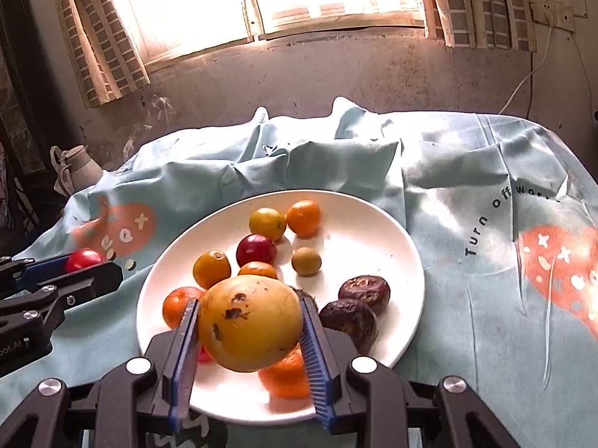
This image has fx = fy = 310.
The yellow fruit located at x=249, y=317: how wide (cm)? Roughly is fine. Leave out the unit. 4
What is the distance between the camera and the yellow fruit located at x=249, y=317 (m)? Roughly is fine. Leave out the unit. 0.10
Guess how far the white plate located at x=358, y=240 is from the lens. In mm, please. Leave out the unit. 299
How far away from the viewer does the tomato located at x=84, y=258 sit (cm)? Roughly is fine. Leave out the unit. 17
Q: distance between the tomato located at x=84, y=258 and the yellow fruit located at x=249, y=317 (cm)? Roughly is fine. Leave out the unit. 12
